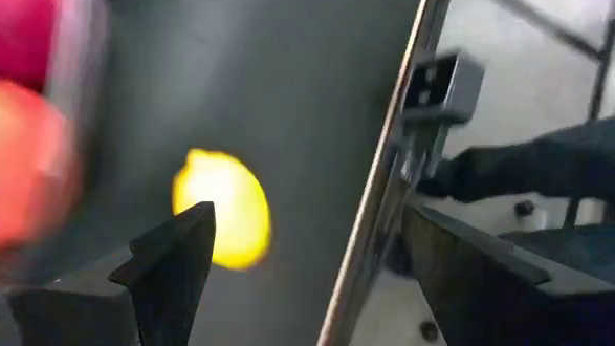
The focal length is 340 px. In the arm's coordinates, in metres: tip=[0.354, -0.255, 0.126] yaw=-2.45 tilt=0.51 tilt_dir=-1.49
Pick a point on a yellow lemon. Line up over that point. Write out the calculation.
Yellow lemon: at (213, 178)
Where the gripper would land: (253, 203)
Error right in the image ≈ -0.023 m
Error up in the image ≈ 0.014 m
Image right, in the arm's axes = (cos(yaw), sin(yaw)) = (cos(-2.45), sin(-2.45)) = (-0.770, -0.638)
Image up, in the arm's axes = (-sin(yaw), cos(yaw)) = (0.638, -0.770)
Move = error right * image right + error up * image up = -0.023 * (-0.770, -0.638) + 0.014 * (0.638, -0.770) = (0.027, 0.004) m
Goal = tip + move = (0.354, -0.255) + (0.027, 0.004) = (0.381, -0.251) m
Distance to move = sqrt(0.027^2 + 0.004^2) = 0.027 m
Lined up already (within 0.02 m)? 0.027 >= 0.02, so no
